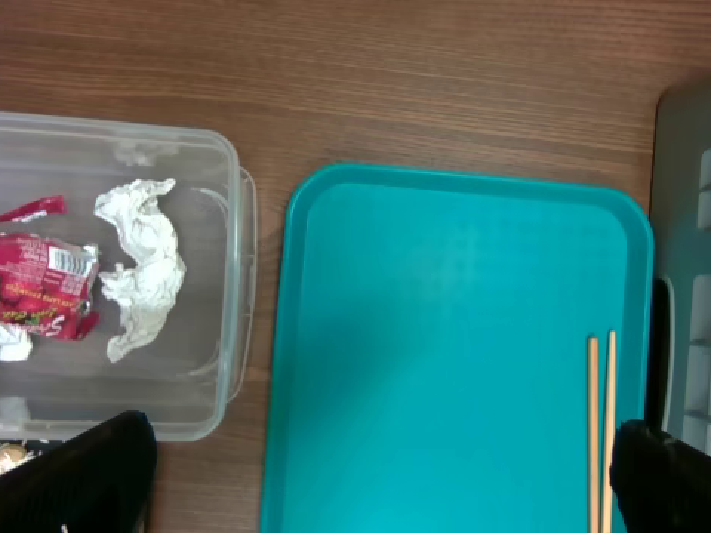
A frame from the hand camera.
Is the gap between the fingertips and the red shiny snack wrapper smaller than 740 mm? Answer yes or no.

yes

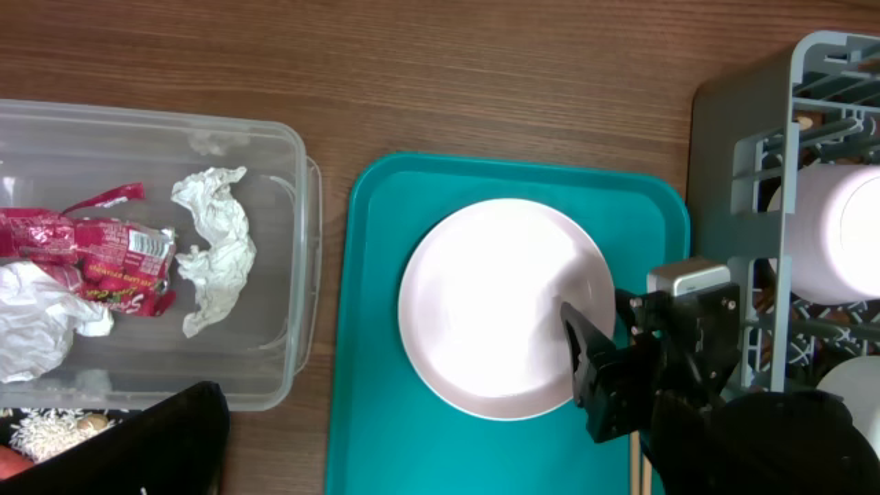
Is the gap between the fingertips and the red shiny snack wrapper at (105, 256) smaller than 610 mm? Answer yes or no.

yes

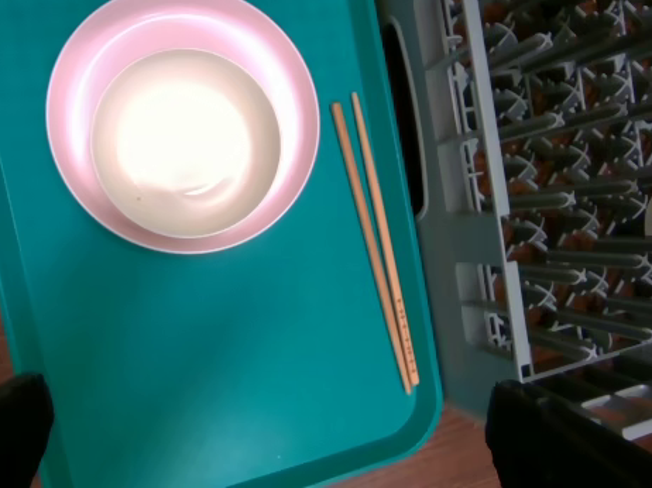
Is the gap between the fingertips and the bowl at (164, 17) smaller than 100 mm? Answer yes or no.

no

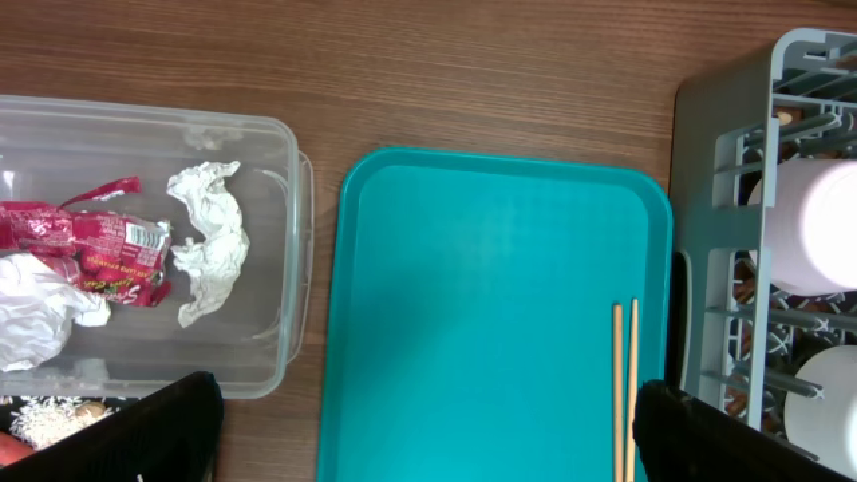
Is the gap between the fingertips and the red shiny snack wrapper smaller than 900 mm? Answer yes or no.

yes

